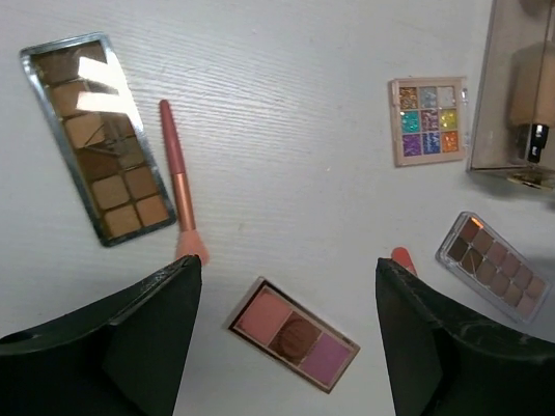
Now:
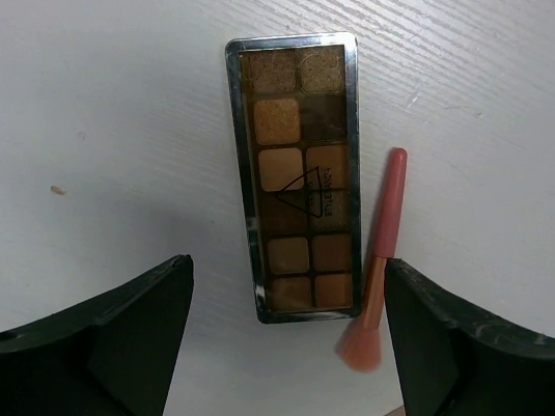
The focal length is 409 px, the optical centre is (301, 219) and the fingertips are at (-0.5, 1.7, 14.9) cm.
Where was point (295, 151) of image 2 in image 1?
[91, 115]
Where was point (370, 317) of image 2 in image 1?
[188, 221]
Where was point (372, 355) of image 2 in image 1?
[200, 251]
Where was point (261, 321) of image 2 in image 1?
[106, 246]
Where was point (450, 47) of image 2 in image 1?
[174, 34]
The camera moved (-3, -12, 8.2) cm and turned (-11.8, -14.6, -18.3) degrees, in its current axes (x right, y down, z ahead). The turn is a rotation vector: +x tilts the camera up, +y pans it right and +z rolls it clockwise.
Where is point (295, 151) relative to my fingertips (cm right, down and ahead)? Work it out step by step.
Match in image 1: (91, 115)
Lens distortion: small
With the camera's turn undone = (91, 115) rotated by (11.8, 14.6, 18.3) degrees = (251, -14)
Parallax in y = -14 - 151 = -165 px
Pixels from centre = -14 - 219 = -233 px
Depth = (focal length · move down - pixels from centre · move ahead) / parallax = (409 · (-12) - (-233) · 8.2) / (-165) = (-4908 - (-1910.6)) / (-165) = -2997.4 / (-165) = 18.2 cm
Right of the camera = (x - centre x) · depth / focal length = (295 - 301) · 18.2 / 409 = -0.3 cm
Down from the camera = (y - centre y) · depth / focal length = (151 - 219) · 18.2 / 409 = -3.0 cm
Offset = (right, down, depth) - fingertips = (-0.3, -3.0, 18.2) - (-0.5, 1.7, 14.9) = (0.2, -4.7, 3.3) cm
If I closed now, would that point be between the fingertips? no
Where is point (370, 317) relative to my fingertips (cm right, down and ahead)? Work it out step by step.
Match in image 1: (188, 221)
Lens distortion: small
With the camera's turn undone = (188, 221) rotated by (11.8, 14.6, 18.3) degrees = (310, 119)
Parallax in y = 119 - 317 = -198 px
Pixels from centre = 119 - 219 = -100 px
Depth = (focal length · move down - pixels from centre · move ahead) / parallax = (409 · (-12) - (-100) · 8.2) / (-198) = (-4908 - (-820)) / (-198) = -4088 / (-198) = 20.6 cm
Right of the camera = (x - centre x) · depth / focal length = (370 - 301) · 20.6 / 409 = 3.5 cm
Down from the camera = (y - centre y) · depth / focal length = (317 - 219) · 20.6 / 409 = 4.9 cm
Offset = (right, down, depth) - fingertips = (3.5, 4.9, 20.6) - (-0.5, 1.7, 14.9) = (4.0, 3.2, 5.7) cm
If I closed now, would that point be between the fingertips? no
